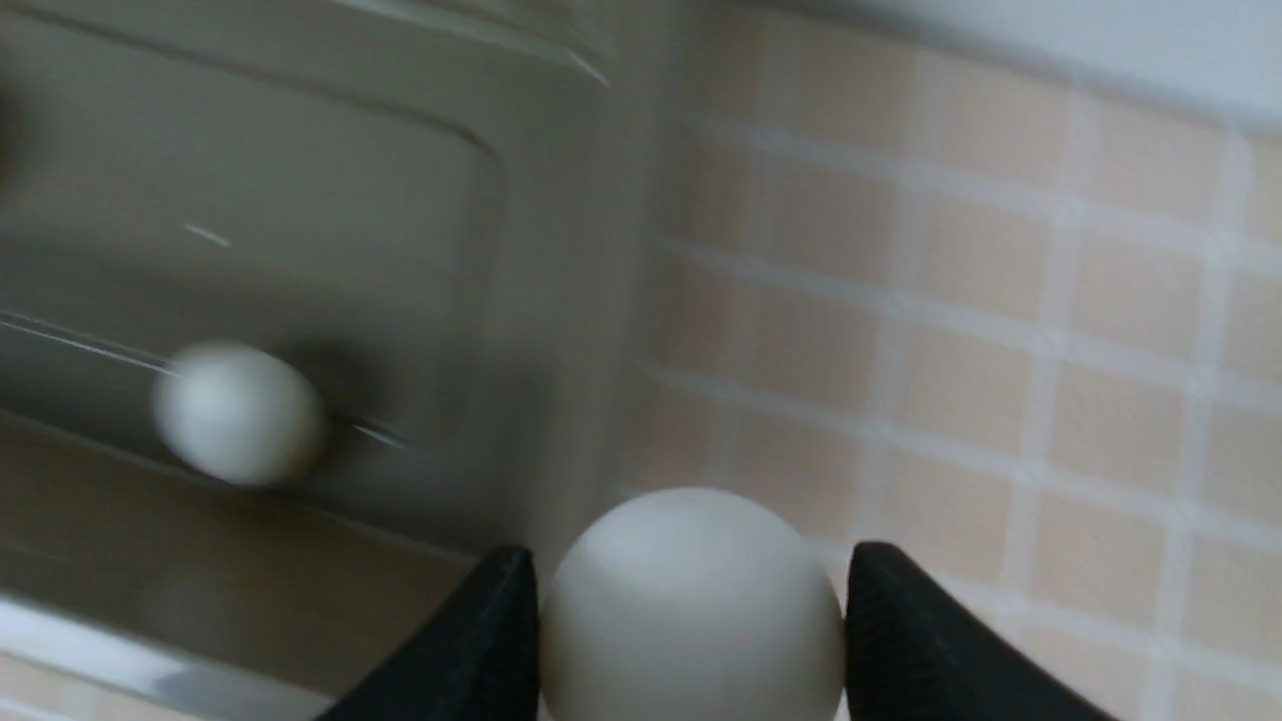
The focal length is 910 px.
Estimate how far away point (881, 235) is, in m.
0.298
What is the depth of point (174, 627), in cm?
21.3
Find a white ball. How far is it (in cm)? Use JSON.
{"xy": [692, 612], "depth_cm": 10.3}
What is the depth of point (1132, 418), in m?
0.292
